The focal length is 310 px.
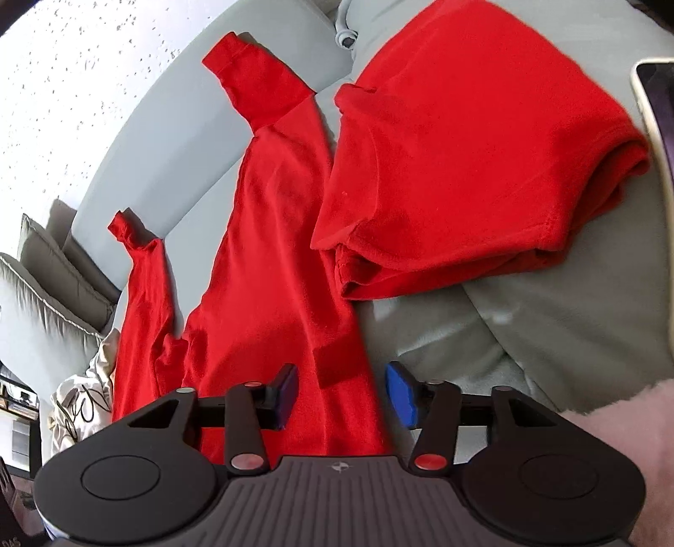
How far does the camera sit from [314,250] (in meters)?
0.250

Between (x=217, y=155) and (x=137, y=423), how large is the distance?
0.565m

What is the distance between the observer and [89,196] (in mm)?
580

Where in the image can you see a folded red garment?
[464,168]

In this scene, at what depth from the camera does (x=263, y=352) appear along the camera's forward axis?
0.235m

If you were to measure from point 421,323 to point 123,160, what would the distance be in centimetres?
70.1

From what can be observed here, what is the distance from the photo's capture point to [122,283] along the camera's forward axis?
0.754 m

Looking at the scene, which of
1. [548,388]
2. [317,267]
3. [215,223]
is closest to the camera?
[548,388]

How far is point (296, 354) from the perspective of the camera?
213 mm

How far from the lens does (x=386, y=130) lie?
19.9 cm

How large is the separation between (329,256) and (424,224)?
8.2cm

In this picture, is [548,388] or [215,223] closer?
[548,388]

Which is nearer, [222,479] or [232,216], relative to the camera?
[222,479]

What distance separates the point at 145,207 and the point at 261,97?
372 millimetres

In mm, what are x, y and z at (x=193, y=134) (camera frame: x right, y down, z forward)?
(-279, -298, 488)

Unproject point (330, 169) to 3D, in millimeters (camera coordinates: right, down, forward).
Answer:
(-12, -126, 303)

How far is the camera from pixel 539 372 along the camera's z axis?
124 mm

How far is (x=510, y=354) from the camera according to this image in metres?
0.139
